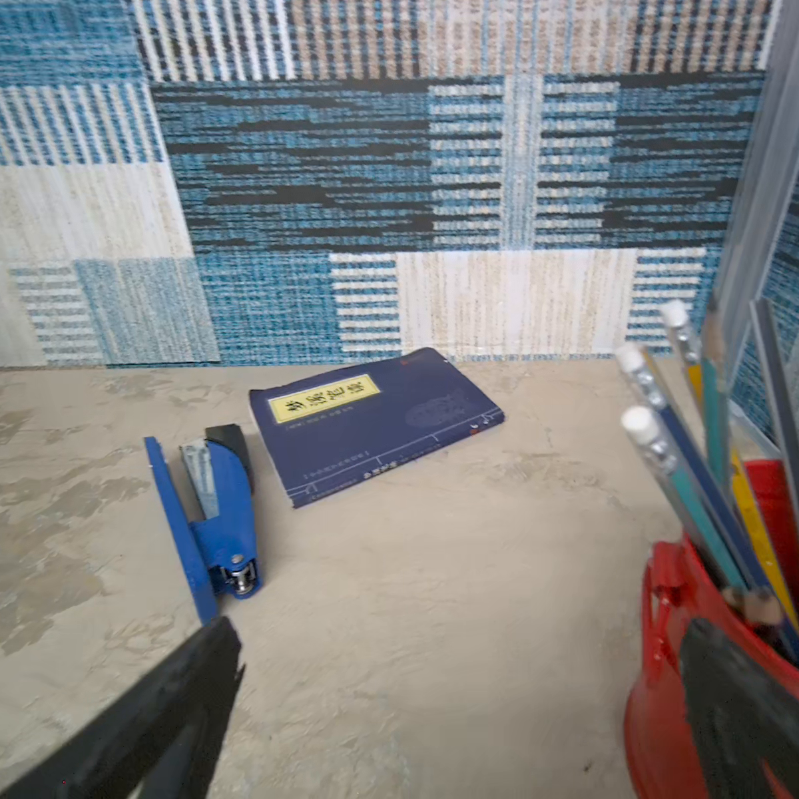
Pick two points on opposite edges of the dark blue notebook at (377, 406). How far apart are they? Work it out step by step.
Real span ~ 18.0 cm
Opposite edges: (269, 451), (459, 372)
Span in the image = sqrt((459 - 269)**2 + (451 - 372)**2) = 206 px
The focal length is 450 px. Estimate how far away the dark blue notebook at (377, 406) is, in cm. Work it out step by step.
Depth = focal length * real span / span in the image = 450 * 18.0 / 206 = 39.3 cm
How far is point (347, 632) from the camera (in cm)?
23.6
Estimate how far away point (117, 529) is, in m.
0.296
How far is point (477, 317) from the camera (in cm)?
50.3
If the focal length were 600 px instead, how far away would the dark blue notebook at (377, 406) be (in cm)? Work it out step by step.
Depth = focal length * real span / span in the image = 600 * 18.0 / 206 = 52.4 cm
